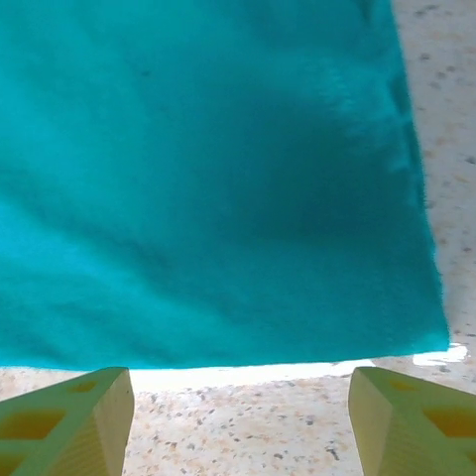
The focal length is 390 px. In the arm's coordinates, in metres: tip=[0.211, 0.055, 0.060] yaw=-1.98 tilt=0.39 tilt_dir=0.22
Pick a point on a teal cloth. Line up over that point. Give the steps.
Teal cloth: at (166, 183)
Where the gripper would land: (270, 320)
Offset right in the image ≈ -0.037 m
Offset up in the image ≈ 0.048 m
Image right, in the arm's axes = (cos(yaw), sin(yaw)) = (cos(-1.98), sin(-1.98)) = (-0.398, -0.917)
Image up, in the arm's axes = (-sin(yaw), cos(yaw)) = (0.917, -0.398)
Move = offset right × image right + offset up × image up = -0.037 × (-0.398, -0.917) + 0.048 × (0.917, -0.398) = (0.059, 0.015) m
Goal = tip + move = (0.211, 0.055) + (0.059, 0.015) = (0.270, 0.070) m
Distance to move = √(0.059² + 0.015²) = 0.061 m
Already lined up (within 0.02 m)? 0.061 ≥ 0.02, so no
